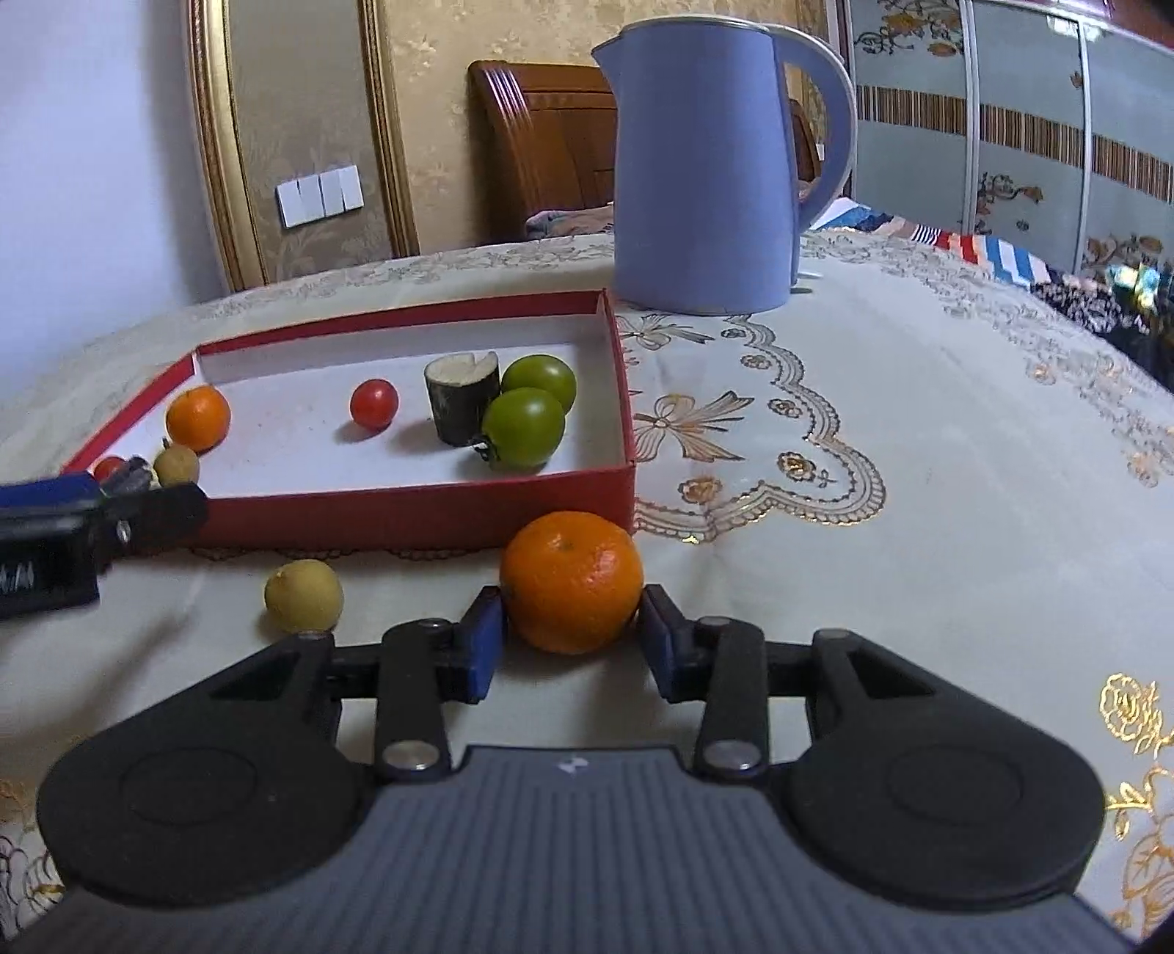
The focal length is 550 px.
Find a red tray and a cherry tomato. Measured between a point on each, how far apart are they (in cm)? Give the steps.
Red tray: at (412, 507), depth ≈ 18.3 cm
Cherry tomato: at (375, 402), depth ≈ 26.3 cm
Offset across the image ≈ 6.4 cm
Depth offset = 26.3 − 18.3 = 8.0 cm
Straight-line distance = √(offset across the image² + depth offset²) = √(6.4² + 8.0²) = 10.2 cm
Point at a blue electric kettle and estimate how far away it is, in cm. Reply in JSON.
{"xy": [705, 162], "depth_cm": 33.6}
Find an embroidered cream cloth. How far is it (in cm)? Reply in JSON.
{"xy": [918, 441], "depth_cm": 23.2}
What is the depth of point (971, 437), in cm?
23.0
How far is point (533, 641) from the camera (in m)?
0.137
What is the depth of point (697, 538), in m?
0.194
